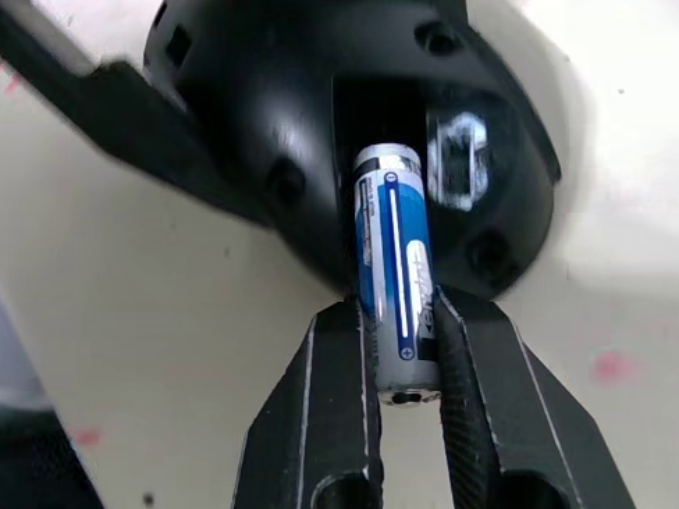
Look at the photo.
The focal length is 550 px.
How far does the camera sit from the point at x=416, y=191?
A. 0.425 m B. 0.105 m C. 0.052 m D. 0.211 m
B. 0.105 m

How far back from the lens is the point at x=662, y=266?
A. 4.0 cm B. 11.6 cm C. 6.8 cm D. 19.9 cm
B. 11.6 cm

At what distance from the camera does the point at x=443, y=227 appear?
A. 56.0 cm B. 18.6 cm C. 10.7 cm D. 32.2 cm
C. 10.7 cm

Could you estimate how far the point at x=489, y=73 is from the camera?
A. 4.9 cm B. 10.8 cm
B. 10.8 cm

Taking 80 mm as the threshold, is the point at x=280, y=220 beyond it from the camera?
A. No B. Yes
B. Yes

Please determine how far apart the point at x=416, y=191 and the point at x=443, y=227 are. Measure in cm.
0.9 cm.

